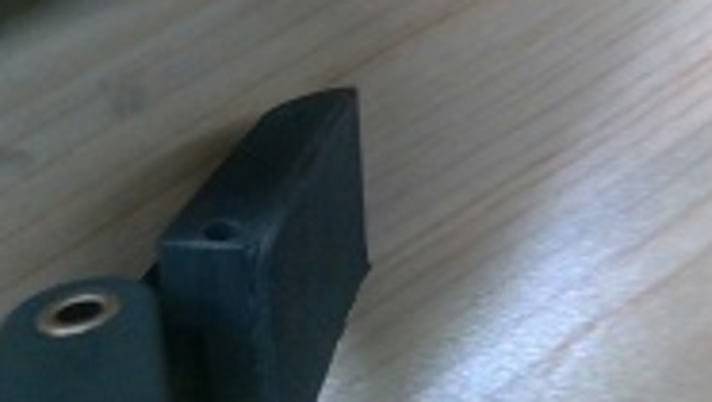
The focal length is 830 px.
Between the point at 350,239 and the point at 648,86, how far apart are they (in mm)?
51

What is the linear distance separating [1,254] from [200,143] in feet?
0.096

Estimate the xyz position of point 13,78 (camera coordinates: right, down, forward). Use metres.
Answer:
(-0.049, -0.019, 0.133)

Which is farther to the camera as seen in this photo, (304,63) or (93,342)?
(304,63)

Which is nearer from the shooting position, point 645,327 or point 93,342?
point 93,342

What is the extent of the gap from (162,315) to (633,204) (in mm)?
67

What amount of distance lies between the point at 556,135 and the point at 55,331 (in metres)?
0.072

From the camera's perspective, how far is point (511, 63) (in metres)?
0.121

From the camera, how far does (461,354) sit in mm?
110

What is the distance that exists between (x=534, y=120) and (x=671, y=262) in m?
0.028

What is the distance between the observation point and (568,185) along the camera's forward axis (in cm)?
11.4

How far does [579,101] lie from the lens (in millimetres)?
118

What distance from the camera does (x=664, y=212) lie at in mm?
111

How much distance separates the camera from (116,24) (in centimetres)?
13.3

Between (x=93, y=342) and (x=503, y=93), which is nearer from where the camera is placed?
(x=93, y=342)

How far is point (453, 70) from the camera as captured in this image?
122mm

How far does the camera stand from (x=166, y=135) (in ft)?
0.414

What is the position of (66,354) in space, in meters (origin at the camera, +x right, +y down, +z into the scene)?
(-0.020, 0.011, 0.067)

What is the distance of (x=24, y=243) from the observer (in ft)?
0.408

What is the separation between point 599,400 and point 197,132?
0.067 meters

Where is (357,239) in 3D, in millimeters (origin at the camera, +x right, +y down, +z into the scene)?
(1, 5, 113)
